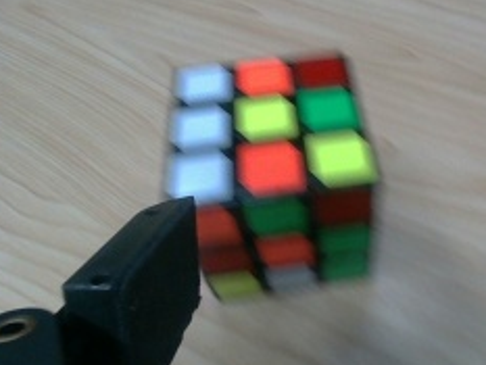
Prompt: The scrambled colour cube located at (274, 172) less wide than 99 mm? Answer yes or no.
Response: yes

